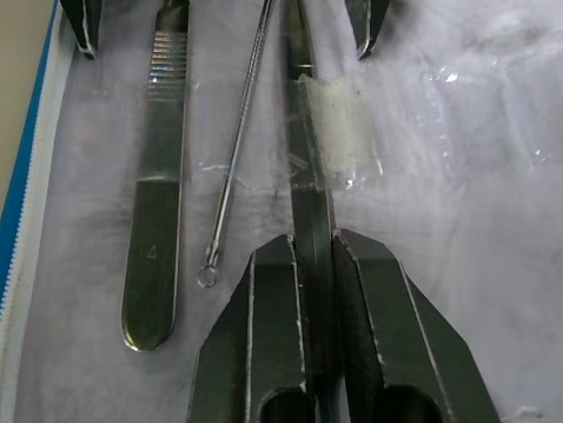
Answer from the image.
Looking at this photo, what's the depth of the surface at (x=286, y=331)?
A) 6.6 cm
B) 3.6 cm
A
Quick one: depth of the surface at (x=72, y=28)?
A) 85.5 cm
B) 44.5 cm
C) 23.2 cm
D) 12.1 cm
D
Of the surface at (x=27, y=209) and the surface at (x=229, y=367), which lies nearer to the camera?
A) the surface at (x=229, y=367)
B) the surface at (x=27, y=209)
A
